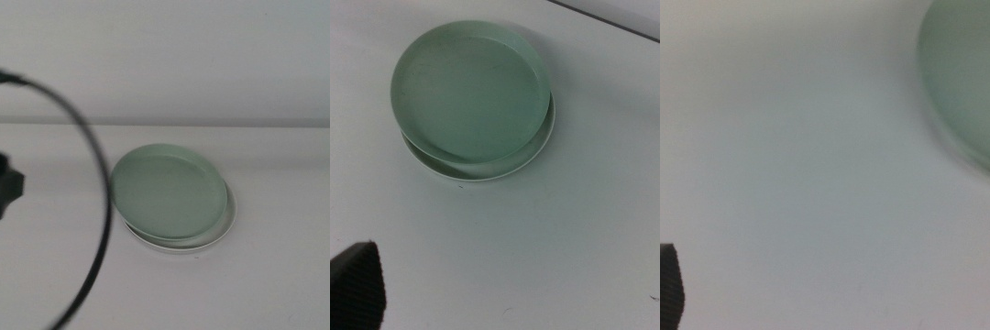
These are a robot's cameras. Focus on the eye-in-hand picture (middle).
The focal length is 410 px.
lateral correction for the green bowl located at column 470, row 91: left
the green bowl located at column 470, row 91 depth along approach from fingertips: 0.419 meters
